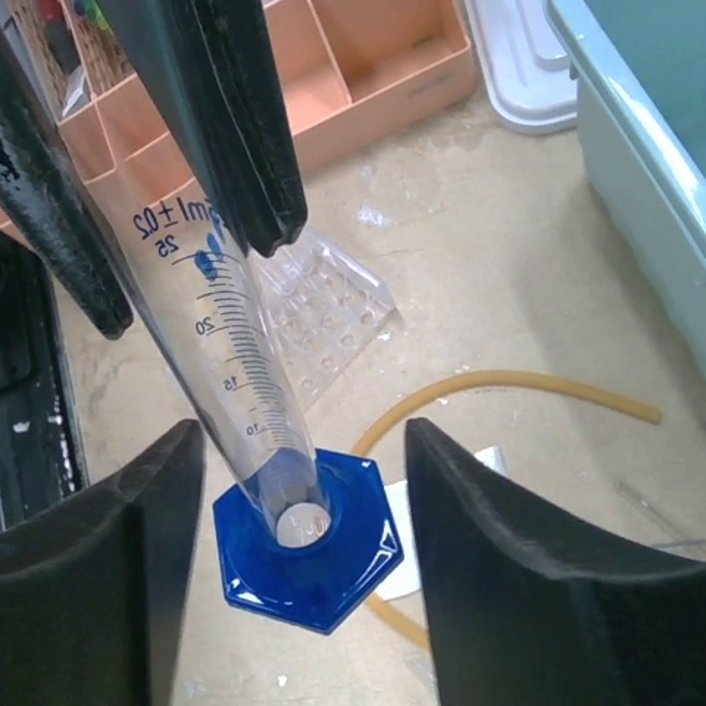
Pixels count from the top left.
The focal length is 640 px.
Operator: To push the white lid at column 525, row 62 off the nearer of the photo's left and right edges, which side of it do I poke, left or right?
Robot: left
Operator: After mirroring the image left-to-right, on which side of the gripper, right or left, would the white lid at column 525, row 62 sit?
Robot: left
